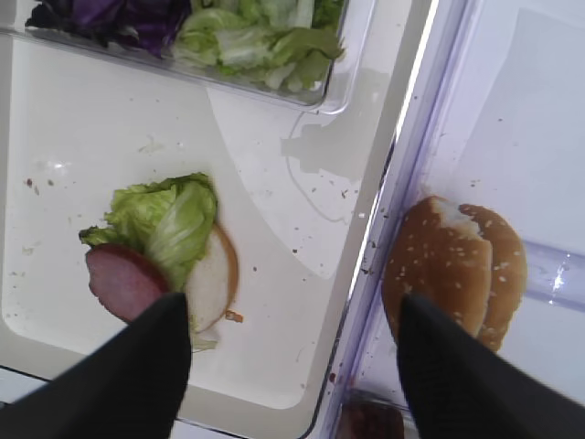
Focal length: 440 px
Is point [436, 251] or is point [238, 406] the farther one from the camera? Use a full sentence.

As for point [436, 251] and point [238, 406], the farther away is point [238, 406].

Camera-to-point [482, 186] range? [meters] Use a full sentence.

From the viewpoint of this photo, point [482, 186] is 0.265 m away.

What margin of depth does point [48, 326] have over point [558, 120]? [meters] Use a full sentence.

The depth gap between point [558, 120] and the farther point [48, 326] is 0.081 m.

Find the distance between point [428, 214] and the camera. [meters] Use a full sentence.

Point [428, 214] sits 0.221 m from the camera.

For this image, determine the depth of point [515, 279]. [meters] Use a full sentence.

The distance between the lens and point [515, 279] is 0.200 m.

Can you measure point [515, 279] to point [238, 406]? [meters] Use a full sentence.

Going straight from point [515, 279] to point [238, 406] covers 0.215 m.

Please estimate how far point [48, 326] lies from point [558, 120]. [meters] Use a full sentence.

The segment joining point [48, 326] and point [558, 120] has a length of 0.364 m.

